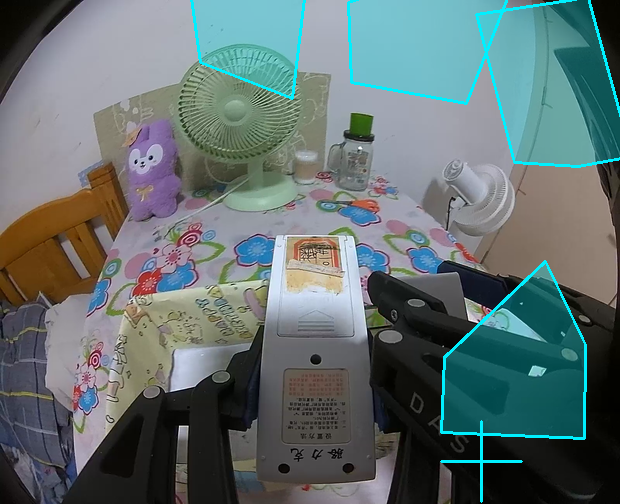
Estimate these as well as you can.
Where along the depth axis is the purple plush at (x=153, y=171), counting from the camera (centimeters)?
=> Approx. 38.0 cm
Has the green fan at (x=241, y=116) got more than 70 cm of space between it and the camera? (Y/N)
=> N
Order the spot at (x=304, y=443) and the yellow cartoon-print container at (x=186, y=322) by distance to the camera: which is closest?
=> The spot at (x=304, y=443)
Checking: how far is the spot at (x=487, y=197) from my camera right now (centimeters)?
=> Approx. 61.6 cm
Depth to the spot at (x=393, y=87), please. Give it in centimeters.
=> Approx. 49.7 cm
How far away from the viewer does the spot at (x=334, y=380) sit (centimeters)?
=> Approx. 8.3 cm
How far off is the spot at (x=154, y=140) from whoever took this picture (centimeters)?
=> Approx. 36.8 cm
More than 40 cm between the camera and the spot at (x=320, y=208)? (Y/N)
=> Y
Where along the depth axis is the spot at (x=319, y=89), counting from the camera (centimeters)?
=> Approx. 46.5 cm
